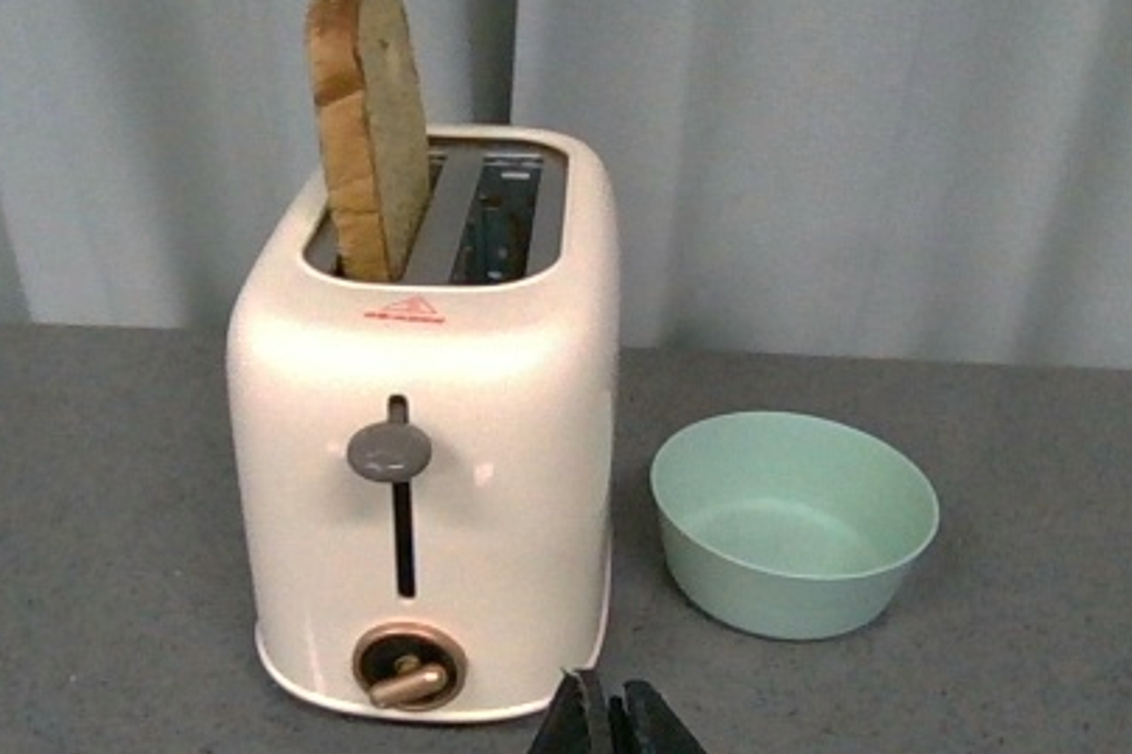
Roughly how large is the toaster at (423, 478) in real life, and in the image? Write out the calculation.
Physical size: about 17.6 cm
Endpoints: (423, 222), (423, 718)
Size in pixels = 718 - 222 = 496 px
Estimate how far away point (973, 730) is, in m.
0.421
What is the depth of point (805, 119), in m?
0.587
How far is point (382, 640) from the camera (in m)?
0.373
